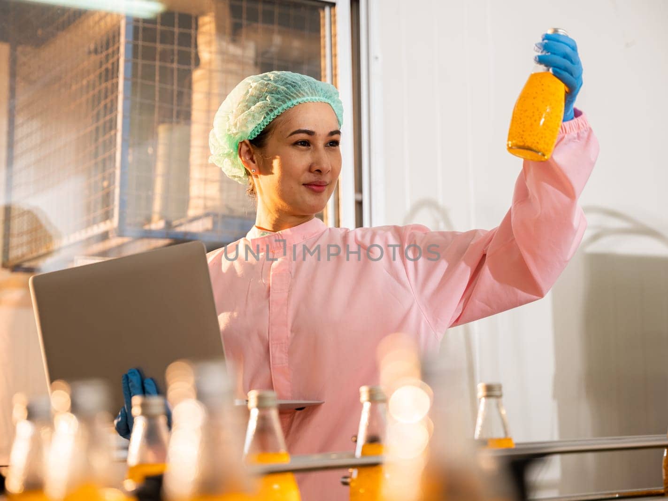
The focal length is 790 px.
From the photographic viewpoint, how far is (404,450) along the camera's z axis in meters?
0.60

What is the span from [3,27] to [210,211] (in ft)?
2.51

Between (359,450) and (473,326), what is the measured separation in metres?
1.92

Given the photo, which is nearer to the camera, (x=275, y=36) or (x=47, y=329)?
(x=47, y=329)

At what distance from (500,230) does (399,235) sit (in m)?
0.28

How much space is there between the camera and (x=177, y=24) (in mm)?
2402

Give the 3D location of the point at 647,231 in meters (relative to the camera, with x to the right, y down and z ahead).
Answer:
(1.14, -0.07, 2.89)

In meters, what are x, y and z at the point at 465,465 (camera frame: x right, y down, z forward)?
(0.09, 0.15, 0.56)

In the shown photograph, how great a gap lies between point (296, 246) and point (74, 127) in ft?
3.04

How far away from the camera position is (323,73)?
255cm

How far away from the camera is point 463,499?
1.81 ft

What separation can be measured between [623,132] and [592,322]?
0.70 metres

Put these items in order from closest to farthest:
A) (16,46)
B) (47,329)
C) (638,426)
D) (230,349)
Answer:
(47,329), (230,349), (16,46), (638,426)

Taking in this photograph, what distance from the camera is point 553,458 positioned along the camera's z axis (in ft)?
8.71

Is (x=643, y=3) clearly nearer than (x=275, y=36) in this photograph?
No

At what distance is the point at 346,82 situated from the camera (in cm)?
255

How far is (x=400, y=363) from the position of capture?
65cm

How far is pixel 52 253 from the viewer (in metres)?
2.19

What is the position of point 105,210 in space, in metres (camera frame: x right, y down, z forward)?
(-0.65, -0.12, 2.26)

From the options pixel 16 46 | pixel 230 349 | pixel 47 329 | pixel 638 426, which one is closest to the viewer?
pixel 47 329

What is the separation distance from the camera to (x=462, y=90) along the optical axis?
2.68 m

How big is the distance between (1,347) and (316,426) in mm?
1045

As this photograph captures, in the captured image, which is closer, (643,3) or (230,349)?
(230,349)
